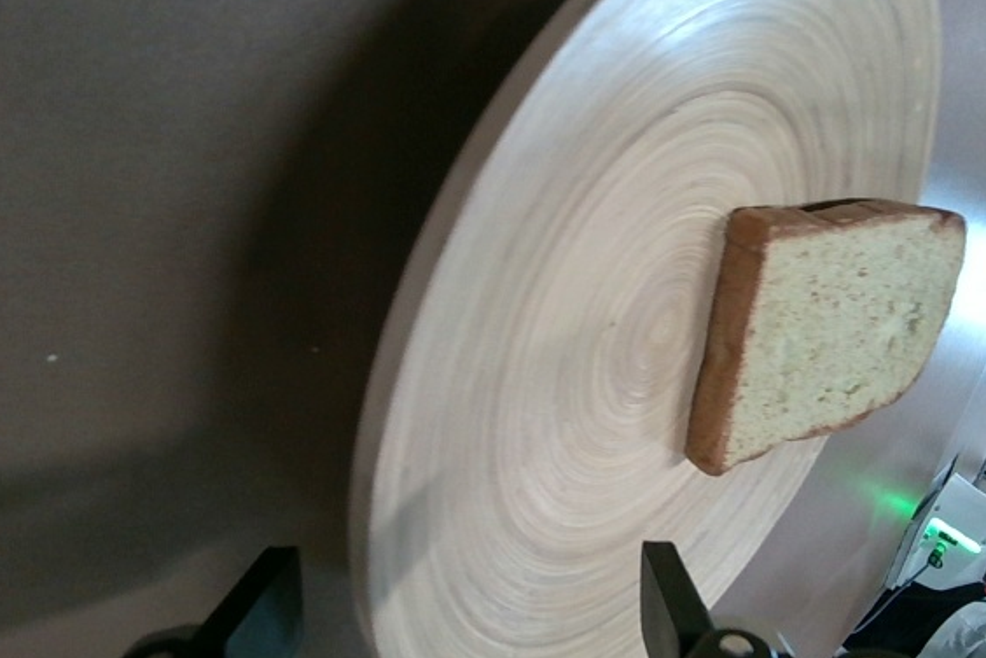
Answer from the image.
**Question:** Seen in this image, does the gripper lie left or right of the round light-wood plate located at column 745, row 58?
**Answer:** left

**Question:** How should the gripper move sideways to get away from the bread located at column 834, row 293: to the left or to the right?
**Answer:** left

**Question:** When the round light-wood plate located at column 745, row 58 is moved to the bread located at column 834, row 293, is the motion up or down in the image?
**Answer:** down

